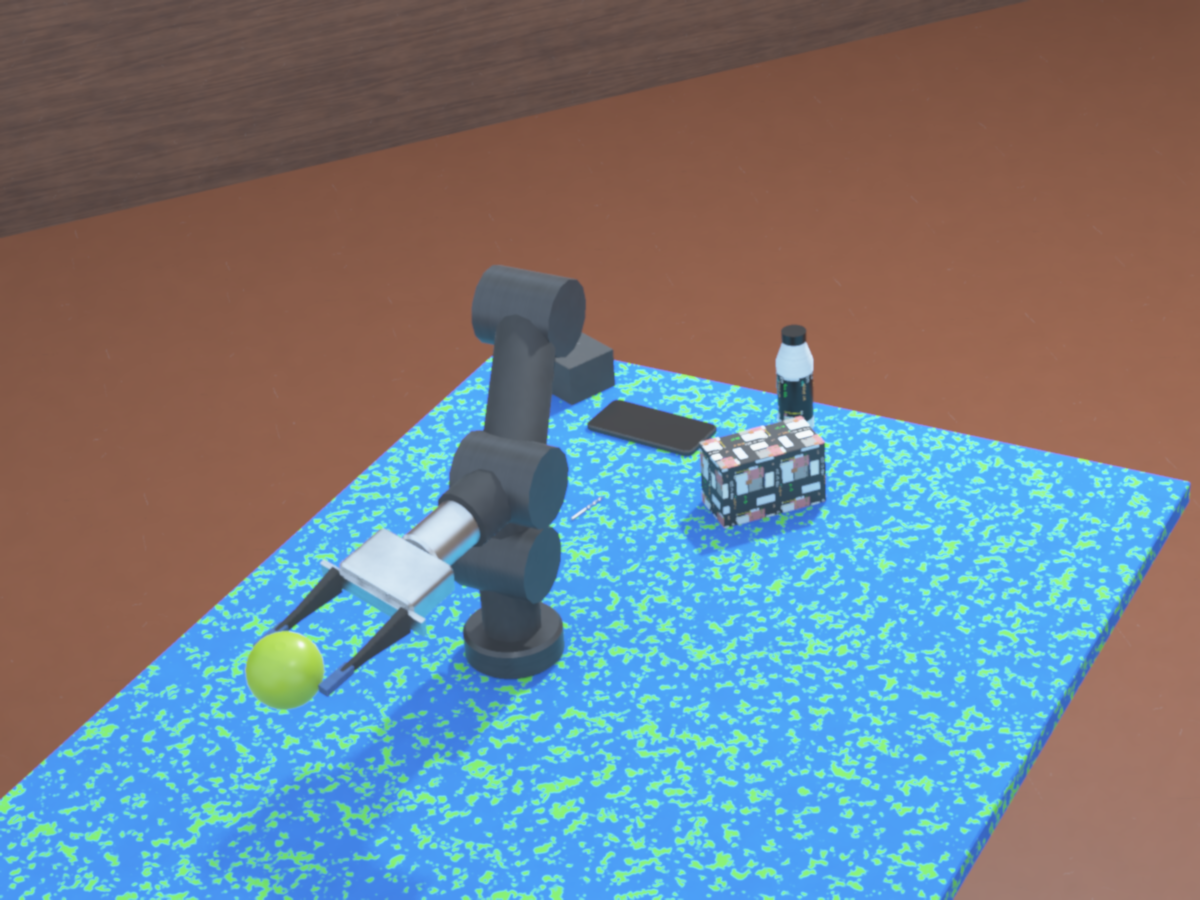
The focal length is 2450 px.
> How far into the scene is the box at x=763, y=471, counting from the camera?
276 cm.
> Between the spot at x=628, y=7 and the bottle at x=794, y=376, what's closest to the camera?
The bottle at x=794, y=376.
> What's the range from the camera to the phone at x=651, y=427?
296 cm.
